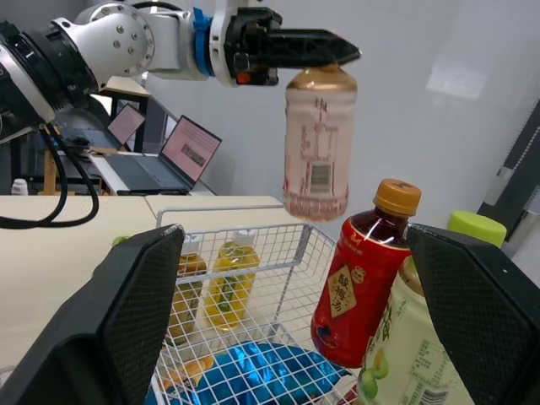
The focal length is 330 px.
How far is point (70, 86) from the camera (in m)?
0.264
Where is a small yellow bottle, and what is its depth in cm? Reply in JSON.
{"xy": [225, 303], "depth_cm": 46.6}
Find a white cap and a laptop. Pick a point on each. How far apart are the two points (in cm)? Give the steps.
White cap: at (245, 236), depth ≈ 45.7 cm
Laptop: at (173, 170), depth ≈ 112.8 cm
Offset in the image plane ≈ 33.5 cm
Depth offset = 112.8 − 45.7 = 67.1 cm
Distance = √(offset in the image plane² + depth offset²) = √(33.5² + 67.1²) = 75.0 cm
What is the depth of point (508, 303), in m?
0.062
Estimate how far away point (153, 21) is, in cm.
29.3
